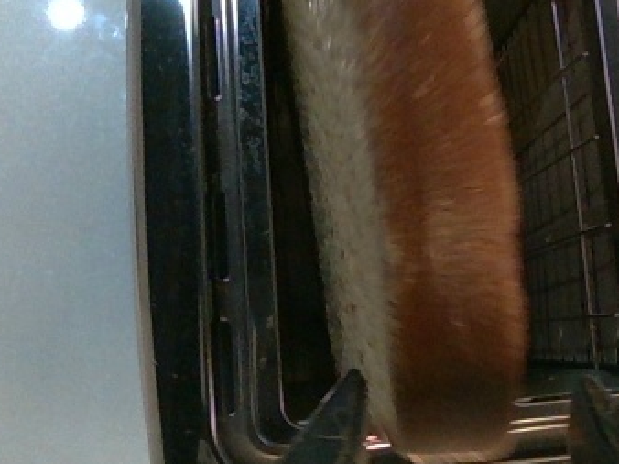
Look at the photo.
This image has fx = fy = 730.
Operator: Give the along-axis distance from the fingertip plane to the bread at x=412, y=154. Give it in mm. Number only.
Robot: 23
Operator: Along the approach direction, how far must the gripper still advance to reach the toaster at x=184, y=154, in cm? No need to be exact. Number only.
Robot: 8
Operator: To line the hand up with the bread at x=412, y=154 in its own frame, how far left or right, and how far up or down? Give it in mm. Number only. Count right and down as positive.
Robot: (-8, -26)
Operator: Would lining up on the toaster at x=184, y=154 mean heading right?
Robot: No.
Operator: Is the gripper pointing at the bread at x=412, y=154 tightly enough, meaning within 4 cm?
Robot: Yes.
